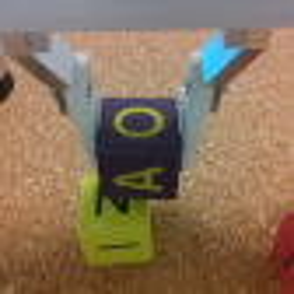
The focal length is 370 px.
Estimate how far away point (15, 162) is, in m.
0.246
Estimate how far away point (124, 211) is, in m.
0.174
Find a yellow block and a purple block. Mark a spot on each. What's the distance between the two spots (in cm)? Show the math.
Yellow block: at (113, 236), depth ≈ 17.3 cm
Purple block: at (138, 148), depth ≈ 16.7 cm
Gap in the image plane ≈ 4.3 cm
Depth gap = 17.3 − 16.7 = 0.6 cm
Distance = √(gap in the image plane² + depth gap²) = √(4.3² + 0.6²) = 4.3 cm
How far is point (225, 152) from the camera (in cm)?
24.4
